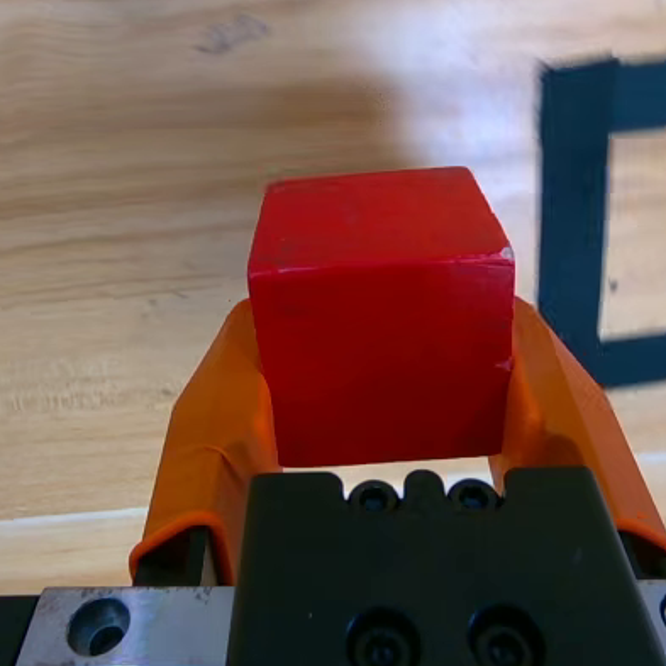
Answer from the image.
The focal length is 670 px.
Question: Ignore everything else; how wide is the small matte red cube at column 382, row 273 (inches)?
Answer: The width across the small matte red cube at column 382, row 273 works out to 1.5 inches.

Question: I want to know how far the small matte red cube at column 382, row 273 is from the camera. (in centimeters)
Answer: In camera coordinates, the small matte red cube at column 382, row 273 has a depth of 9.8 centimeters.

